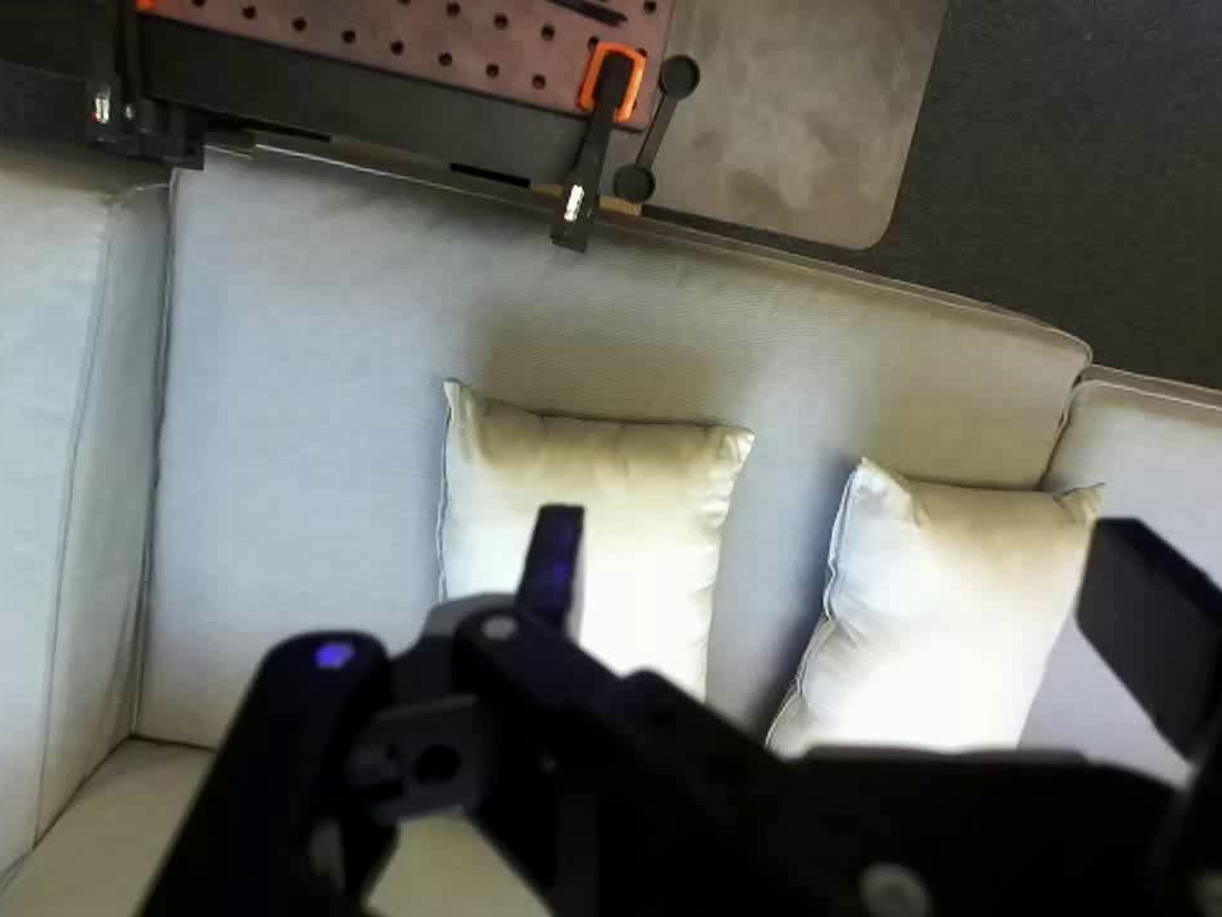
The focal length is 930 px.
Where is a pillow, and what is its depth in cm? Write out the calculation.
Position in the image: (955, 558)
Endpoints: (827, 586), (1048, 655)
Size in the image = √((1048 - 827)² + (655 - 586)²) = 232 px
Actual size ≈ 21.0 cm
Distance from the camera = focal length · actual size / size in the image = 930 · 21.0 / 232 = 84.2 cm
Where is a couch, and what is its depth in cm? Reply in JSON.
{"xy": [140, 348], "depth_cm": 84.5}
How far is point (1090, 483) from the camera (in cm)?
95.5
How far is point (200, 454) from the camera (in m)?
0.876
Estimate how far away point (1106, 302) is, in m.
1.364
